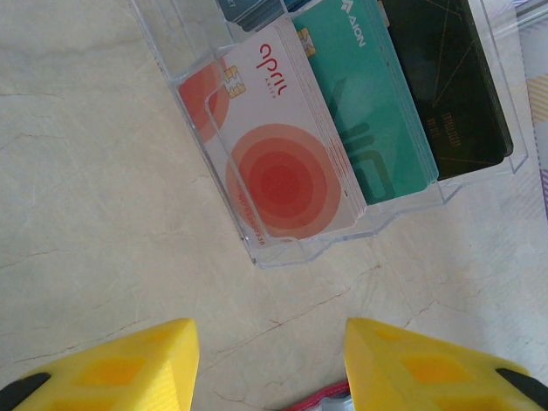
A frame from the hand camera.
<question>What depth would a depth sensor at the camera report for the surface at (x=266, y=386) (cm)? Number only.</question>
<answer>16.8</answer>
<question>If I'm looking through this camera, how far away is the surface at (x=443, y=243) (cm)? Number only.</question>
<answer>31.1</answer>
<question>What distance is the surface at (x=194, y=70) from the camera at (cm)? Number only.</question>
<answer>14.9</answer>
